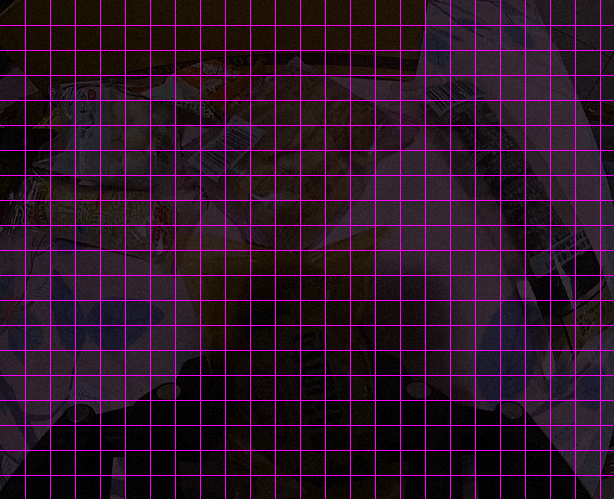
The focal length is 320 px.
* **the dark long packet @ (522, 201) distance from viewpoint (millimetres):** 114
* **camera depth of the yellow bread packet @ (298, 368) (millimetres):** 82
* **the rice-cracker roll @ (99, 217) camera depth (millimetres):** 128
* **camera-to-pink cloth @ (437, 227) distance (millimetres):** 137
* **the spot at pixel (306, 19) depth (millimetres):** 139
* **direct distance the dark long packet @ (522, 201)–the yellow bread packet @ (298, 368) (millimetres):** 113
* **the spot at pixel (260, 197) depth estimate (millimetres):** 125
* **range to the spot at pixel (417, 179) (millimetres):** 147
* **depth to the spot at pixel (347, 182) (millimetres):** 134
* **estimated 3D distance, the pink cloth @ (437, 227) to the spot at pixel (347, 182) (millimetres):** 46
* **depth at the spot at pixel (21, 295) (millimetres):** 148
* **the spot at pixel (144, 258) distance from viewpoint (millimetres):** 140
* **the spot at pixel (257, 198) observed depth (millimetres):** 125
